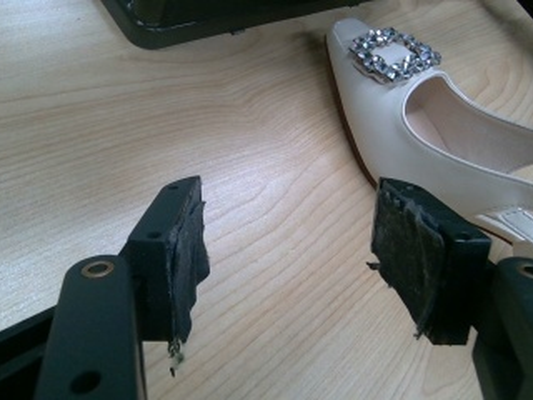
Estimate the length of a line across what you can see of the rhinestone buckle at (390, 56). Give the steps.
Actual size ≈ 4.3 cm
Edge pixels: (354, 38), (420, 71)
Size in the image = √((420 - 354)² + (71 - 38)²) = 74 px
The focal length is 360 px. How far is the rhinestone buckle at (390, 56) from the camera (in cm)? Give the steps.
Distance = focal length · actual size / size in the image = 360 · 4.3 / 74 = 20.9 cm
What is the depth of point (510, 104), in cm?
33.8
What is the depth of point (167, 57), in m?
0.199
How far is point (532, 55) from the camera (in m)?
0.405
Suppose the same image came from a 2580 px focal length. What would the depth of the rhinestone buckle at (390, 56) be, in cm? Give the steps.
Distance = focal length · actual size / size in the image = 2580 · 4.3 / 74 = 149.9 cm
